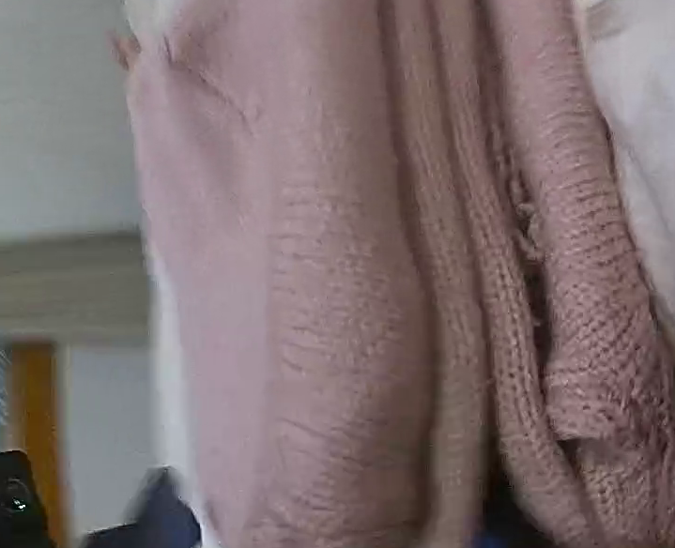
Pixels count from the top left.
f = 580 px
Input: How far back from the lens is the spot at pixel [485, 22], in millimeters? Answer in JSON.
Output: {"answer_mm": 118}
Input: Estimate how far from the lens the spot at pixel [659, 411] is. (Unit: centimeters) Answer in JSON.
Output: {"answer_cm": 8.3}
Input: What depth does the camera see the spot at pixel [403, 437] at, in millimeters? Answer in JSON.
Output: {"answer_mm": 95}
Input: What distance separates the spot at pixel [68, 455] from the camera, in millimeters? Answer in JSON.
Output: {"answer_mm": 1519}
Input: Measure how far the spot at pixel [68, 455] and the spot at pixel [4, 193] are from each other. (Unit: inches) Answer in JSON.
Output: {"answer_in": 33.9}
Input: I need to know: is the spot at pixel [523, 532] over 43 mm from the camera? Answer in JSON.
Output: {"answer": true}
